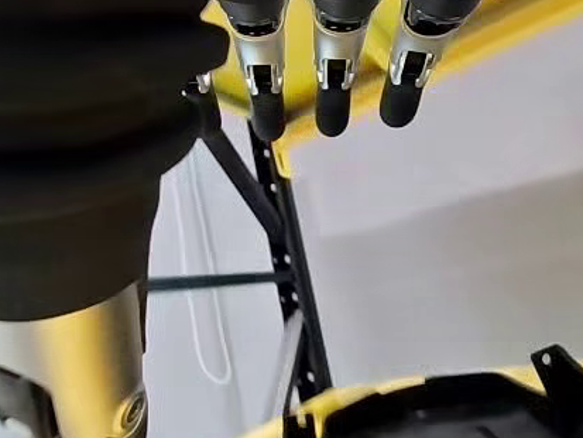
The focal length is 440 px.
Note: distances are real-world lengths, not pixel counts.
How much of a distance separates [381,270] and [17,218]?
2.335 feet

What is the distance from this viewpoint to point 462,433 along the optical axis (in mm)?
121

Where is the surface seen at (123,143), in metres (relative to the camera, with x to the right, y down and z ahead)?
(-0.023, -0.011, 0.063)

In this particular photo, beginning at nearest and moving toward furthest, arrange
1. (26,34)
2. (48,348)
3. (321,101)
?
(26,34)
(48,348)
(321,101)

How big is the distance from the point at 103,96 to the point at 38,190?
0.57 inches

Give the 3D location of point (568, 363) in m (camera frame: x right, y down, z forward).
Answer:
(0.074, 0.039, 0.119)

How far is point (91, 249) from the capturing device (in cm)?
6.8

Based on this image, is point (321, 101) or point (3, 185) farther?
point (321, 101)

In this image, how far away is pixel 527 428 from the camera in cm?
11.5

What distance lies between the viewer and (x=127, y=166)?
0.210 ft

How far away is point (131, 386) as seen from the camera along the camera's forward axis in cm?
9.4

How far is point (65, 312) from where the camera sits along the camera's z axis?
0.234ft

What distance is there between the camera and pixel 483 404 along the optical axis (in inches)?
4.96

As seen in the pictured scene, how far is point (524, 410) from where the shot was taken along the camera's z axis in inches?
4.78

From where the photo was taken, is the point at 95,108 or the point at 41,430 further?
the point at 41,430

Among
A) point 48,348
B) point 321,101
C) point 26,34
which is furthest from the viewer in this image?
point 321,101

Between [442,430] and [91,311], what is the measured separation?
0.099 metres

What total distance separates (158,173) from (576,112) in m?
0.749

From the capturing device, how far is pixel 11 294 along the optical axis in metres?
0.067

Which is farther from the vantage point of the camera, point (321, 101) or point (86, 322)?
point (321, 101)

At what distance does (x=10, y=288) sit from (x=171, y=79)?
0.125ft

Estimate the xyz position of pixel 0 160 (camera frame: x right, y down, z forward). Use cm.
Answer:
(-3.6, -0.7, 5.6)

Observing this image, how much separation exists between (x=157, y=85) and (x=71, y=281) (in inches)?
1.27
